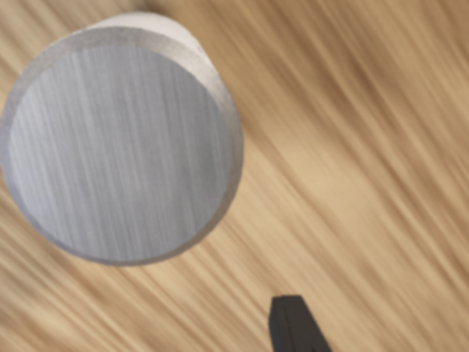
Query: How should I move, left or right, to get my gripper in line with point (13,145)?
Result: left
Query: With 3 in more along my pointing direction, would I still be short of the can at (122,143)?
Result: no
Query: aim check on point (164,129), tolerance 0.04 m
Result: yes
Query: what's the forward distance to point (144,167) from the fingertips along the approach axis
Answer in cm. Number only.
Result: 4.9
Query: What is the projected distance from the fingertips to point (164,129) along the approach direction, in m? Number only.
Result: 0.051
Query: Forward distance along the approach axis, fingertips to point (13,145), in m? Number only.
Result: 0.050
